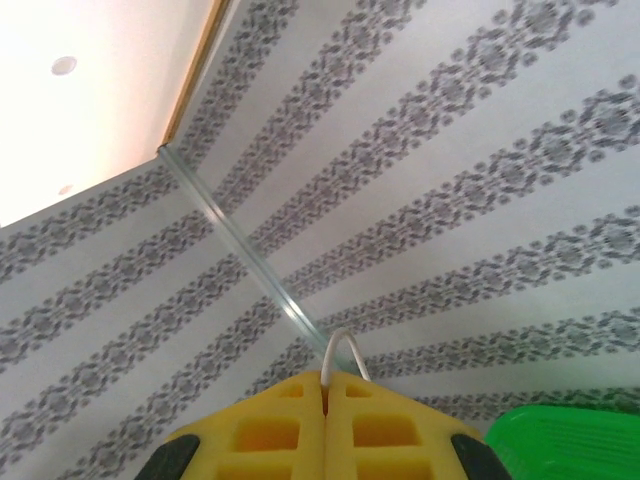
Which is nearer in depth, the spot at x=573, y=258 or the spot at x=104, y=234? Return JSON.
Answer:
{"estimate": "spot at x=573, y=258"}
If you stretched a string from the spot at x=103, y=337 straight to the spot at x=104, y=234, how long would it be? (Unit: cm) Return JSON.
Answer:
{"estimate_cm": 21.3}
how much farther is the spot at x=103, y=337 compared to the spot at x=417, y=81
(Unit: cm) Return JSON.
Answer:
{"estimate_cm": 23.9}
